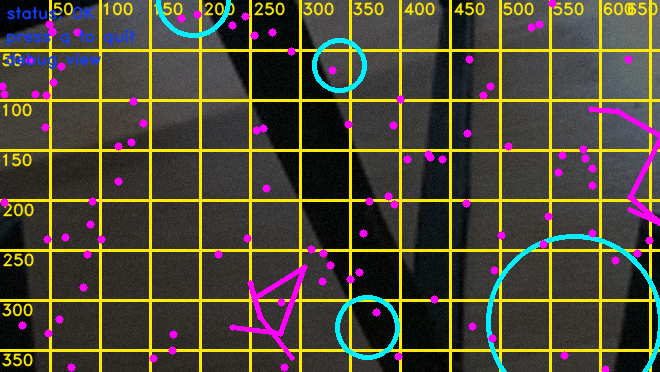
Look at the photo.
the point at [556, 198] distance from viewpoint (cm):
19.8
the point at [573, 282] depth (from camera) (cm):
17.3
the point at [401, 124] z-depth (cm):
25.6
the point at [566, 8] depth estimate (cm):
27.9
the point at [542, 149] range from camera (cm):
21.7
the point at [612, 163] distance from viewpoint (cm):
20.2
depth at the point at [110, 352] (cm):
21.1
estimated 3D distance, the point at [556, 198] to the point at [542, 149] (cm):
2.3
